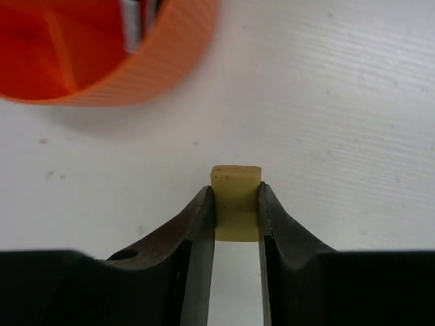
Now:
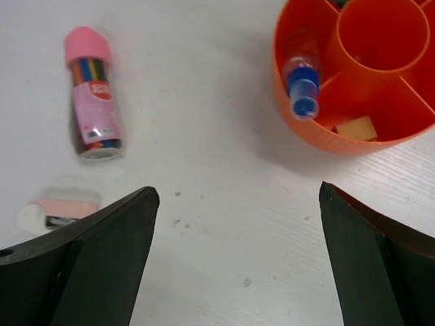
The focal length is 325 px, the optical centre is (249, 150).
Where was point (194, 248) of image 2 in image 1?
[73, 201]
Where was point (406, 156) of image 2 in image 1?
[317, 32]
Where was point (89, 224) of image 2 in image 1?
on the gripper
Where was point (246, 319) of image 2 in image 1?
hidden
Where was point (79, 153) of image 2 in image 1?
out of view
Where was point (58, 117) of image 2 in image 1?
out of view
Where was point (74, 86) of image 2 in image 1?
out of view
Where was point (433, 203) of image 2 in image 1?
[362, 93]
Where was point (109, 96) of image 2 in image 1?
out of view
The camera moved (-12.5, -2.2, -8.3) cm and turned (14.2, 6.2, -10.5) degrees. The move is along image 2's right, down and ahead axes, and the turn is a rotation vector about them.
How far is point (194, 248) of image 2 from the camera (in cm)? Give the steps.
Same point in image 1: (73, 201)
Lens distortion: small
Without the rotation = (73, 201) rotated by (-14.2, -6.2, 10.5) degrees = (-4, 253)
Shift in x = -4 - 194 = -198 px
Pixels from centre = -4 - 249 = -253 px
Depth = (focal length * move right - pixels from centre * move ahead) / shift = (325 * (-12.5) - (-253) * (-8.3)) / (-198) = (-4062.5 - 2099.9) / (-198) = -6162.4 / (-198) = 31.1 cm
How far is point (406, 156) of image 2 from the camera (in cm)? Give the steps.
Same point in image 1: (317, 32)
Lens distortion: small
Without the rotation = (317, 32) rotated by (-14.2, -6.2, 10.5) degrees = (290, 128)
Shift in x = 290 - 406 = -116 px
Pixels from centre = 290 - 249 = 41 px
Depth = (focal length * move right - pixels from centre * move ahead) / shift = (325 * (-12.5) - 41 * (-8.3)) / (-116) = (-4062.5 - (-340.3)) / (-116) = -3722.2 / (-116) = 32.1 cm
